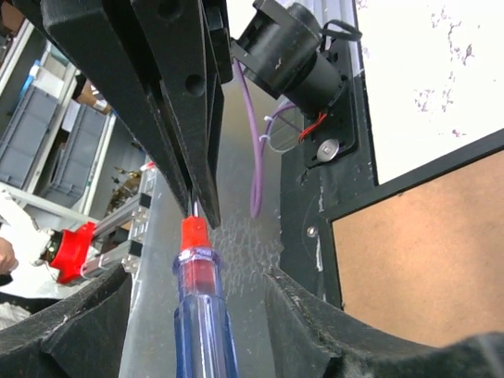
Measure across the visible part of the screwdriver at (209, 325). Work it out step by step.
Physical size ≈ 1.8 cm
Endpoints: (175, 327), (230, 324)
Size in pixels = √((230 − 175)² + (327 − 324)²) = 55 px
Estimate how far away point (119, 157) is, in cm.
245.0
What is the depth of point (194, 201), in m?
0.180
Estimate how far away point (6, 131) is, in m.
1.906
